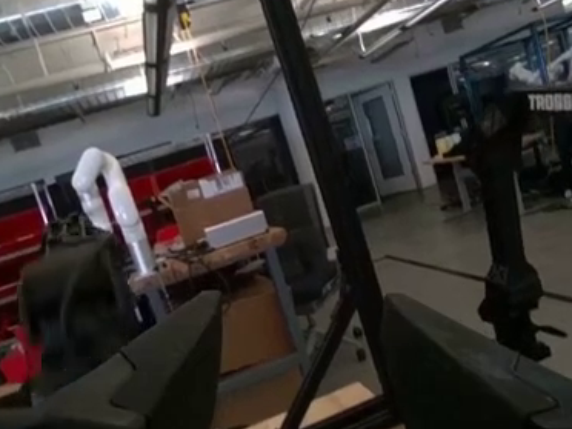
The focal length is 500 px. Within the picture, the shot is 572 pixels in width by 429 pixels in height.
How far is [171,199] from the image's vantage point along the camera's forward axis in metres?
2.701

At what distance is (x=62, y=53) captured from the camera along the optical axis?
4537 millimetres

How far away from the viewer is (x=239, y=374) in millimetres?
2315

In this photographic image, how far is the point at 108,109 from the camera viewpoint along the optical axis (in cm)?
522.1

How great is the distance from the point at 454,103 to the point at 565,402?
244.07 inches

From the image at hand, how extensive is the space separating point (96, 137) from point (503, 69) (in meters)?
4.536

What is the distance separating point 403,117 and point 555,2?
2.036 metres

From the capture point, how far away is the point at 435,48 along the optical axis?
19.118 ft

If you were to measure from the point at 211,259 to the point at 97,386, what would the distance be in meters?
2.237

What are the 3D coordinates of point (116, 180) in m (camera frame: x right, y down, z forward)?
(-0.783, -0.154, 2.264)

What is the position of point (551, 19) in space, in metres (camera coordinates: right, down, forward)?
(2.882, -2.123, 5.581)

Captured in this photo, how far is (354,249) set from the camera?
75.8 centimetres

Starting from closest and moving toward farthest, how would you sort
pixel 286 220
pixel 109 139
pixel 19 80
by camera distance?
pixel 286 220
pixel 19 80
pixel 109 139

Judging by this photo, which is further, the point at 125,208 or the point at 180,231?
the point at 180,231

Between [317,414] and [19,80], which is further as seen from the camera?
[19,80]

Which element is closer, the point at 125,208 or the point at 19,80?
the point at 125,208

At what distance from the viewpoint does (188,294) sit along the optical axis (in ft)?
8.072

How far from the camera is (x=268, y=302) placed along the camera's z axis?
242.2 centimetres

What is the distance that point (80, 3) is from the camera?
3735mm

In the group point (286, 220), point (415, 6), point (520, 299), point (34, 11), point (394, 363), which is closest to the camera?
point (394, 363)

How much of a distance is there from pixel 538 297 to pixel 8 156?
5.228 m

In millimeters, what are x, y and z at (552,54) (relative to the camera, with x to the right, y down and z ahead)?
(2856, -1712, 5488)

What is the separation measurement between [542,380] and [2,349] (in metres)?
2.473
